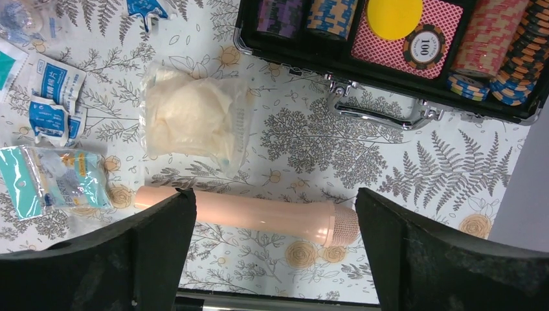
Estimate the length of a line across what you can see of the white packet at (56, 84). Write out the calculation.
Real size ≈ 4.8 cm
Edges: (32, 75), (78, 93)
Apparent size = sqrt((78 - 32)^2 + (93 - 75)^2) = 49 px
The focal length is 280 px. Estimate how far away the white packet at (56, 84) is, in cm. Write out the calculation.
Depth = focal length * real size / apparent size = 280 * 4.8 / 49 = 27.4 cm
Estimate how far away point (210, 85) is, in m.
0.261
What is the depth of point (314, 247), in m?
0.342
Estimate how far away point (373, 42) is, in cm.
25.6
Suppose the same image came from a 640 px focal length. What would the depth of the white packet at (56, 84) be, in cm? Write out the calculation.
Depth = focal length * real size / apparent size = 640 * 4.8 / 49 = 62.7 cm
